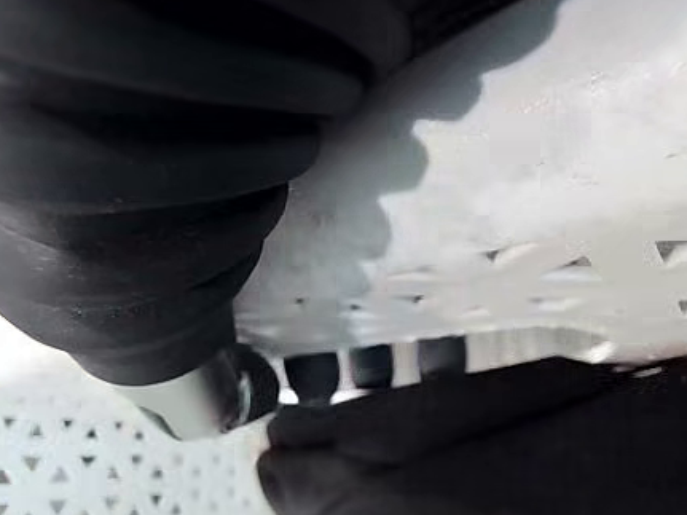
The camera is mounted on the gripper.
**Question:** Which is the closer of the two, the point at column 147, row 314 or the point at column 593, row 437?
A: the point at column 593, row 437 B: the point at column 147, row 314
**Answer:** B

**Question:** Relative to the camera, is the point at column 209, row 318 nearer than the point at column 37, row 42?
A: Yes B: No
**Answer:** B

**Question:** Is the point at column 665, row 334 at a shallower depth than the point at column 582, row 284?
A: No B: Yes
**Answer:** A

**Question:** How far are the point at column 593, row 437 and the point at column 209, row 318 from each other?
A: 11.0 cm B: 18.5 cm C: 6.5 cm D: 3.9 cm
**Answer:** A

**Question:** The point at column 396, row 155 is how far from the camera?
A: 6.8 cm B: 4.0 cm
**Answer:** A

